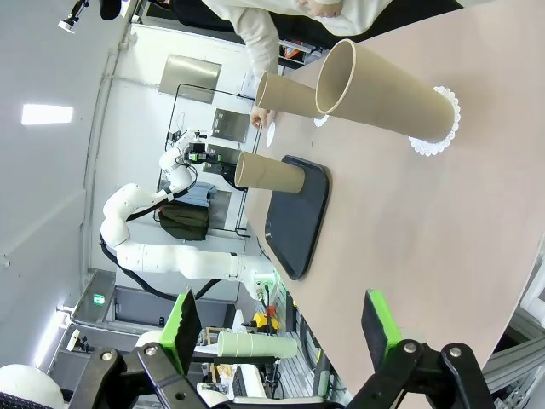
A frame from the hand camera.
Measure how much further back the point at 135,153 is relative to the point at 447,376. Roughly is fine. Tell me briefly. 4.07 m behind.
Tell me how far into the scene the point at 443,121 sits, measured from the camera. Roughly is fine. Answer in a sentence. The camera is 0.32 m from the point at 443,121.
What depth does the camera see the point at 530,179 at? Roughly is fine. Answer in a sentence. The depth is 0.22 m.
Guess how far the point at 394,196 is from the lens. Roughly is fine. Answer in a sentence. I'd say 0.42 m.
What's the distance from my viewpoint to the point at 527,231? Roughly is fine. Answer in a sentence. The depth is 0.22 m.
What depth does the camera see the point at 519,112 at? Roughly is fine. Answer in a sentence. The point at 519,112 sits about 0.23 m away.
